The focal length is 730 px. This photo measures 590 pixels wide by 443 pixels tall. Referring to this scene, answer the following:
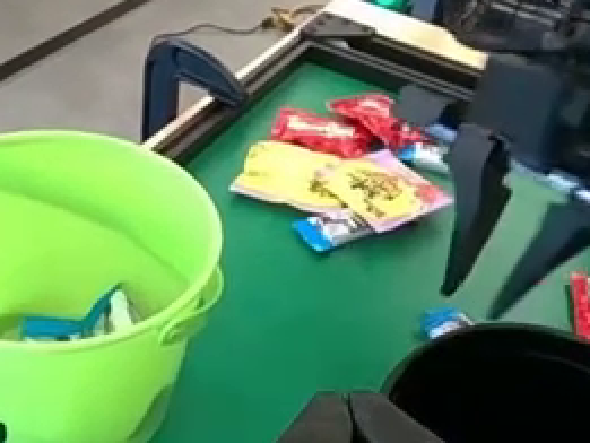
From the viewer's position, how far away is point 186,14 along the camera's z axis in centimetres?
285.5

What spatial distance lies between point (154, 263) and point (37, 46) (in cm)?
232.5

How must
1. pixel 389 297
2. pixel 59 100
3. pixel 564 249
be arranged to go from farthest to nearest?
pixel 59 100
pixel 389 297
pixel 564 249

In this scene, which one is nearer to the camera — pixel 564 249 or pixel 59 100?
pixel 564 249

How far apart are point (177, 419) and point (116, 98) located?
2.041 m

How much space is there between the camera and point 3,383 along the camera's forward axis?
0.277 meters

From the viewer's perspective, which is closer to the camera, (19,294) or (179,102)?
(19,294)

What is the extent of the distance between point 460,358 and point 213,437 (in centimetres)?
14.5

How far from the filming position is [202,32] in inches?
108.17

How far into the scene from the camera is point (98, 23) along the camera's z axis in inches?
106.09

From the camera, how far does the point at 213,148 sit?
1.920 ft

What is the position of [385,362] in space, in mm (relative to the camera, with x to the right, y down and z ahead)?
(54, 86, 437)

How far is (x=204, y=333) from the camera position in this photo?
43.4 centimetres

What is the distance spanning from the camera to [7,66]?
237.2cm

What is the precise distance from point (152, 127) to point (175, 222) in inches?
12.12

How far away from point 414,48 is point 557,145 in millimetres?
403

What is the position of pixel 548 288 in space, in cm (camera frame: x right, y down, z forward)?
(17.7, 4.8, 51.3)

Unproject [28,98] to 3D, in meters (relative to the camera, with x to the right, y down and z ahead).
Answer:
(-0.801, -0.364, 2.231)

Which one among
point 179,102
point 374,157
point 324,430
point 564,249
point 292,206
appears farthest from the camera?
point 179,102

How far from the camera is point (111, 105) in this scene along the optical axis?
2277mm

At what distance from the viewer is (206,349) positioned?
0.424 m

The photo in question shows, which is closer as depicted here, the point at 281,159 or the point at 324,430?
the point at 324,430

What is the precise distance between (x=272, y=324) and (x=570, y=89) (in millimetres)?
214
